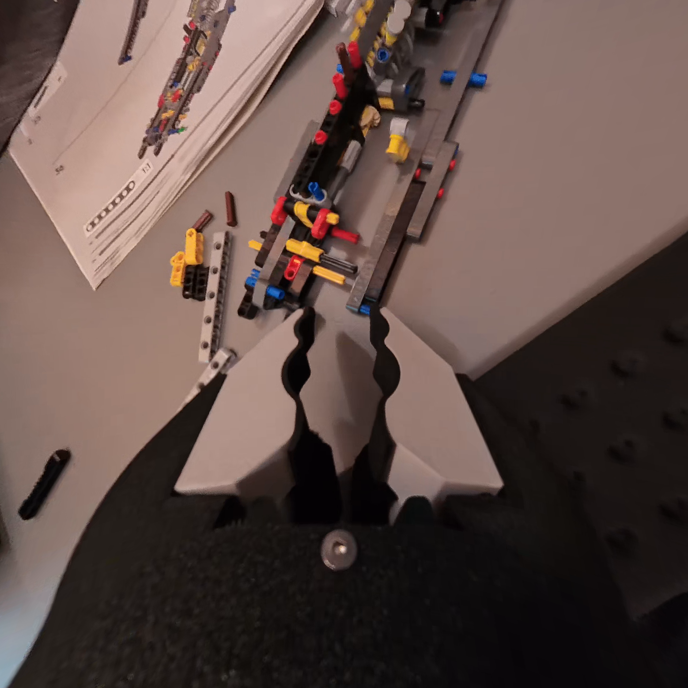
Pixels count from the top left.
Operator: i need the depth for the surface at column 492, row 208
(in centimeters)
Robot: 15.4
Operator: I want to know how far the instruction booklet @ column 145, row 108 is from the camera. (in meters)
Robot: 0.225
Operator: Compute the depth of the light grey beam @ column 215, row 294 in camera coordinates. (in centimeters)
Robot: 18.7
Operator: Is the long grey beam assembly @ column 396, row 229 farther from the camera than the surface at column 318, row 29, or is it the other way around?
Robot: surface at column 318, row 29
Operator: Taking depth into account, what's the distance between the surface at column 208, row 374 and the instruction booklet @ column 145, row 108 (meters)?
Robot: 0.214
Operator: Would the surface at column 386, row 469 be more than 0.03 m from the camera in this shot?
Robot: Yes
